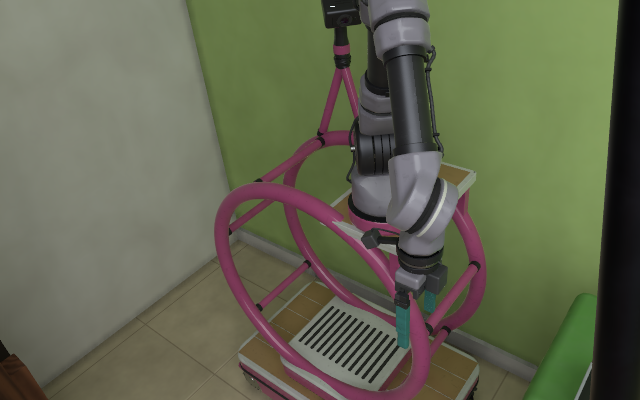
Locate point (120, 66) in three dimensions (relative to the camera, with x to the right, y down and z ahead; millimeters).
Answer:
(-774, -518, 2018)

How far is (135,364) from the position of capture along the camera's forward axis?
222.6cm

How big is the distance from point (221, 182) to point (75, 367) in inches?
41.68

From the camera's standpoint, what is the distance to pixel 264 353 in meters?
1.97

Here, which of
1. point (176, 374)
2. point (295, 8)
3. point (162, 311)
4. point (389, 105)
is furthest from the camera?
point (162, 311)

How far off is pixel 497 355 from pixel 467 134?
92.8 cm

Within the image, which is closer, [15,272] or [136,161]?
[15,272]

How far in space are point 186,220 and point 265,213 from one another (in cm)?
38.4

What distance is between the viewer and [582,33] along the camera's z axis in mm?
1274

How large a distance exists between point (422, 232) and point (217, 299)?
195.8cm

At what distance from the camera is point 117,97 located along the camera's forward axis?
2047 mm

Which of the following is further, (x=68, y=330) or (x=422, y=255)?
(x=68, y=330)

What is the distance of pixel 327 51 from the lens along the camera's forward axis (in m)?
1.81

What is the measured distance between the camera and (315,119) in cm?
202.5

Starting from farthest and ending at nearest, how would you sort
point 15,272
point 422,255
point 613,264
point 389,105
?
1. point 15,272
2. point 389,105
3. point 422,255
4. point 613,264

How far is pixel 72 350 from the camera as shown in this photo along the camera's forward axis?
2.23 metres

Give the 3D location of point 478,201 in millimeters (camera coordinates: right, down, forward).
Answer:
(527, 5, 1729)

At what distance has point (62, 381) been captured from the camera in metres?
2.19

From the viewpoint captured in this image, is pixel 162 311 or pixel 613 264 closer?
pixel 613 264

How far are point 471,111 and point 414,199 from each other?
0.99 m

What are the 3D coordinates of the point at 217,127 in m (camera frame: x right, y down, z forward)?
(-0.489, -0.346, 2.480)

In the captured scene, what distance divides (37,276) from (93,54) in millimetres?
875

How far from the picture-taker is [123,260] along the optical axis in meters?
2.30
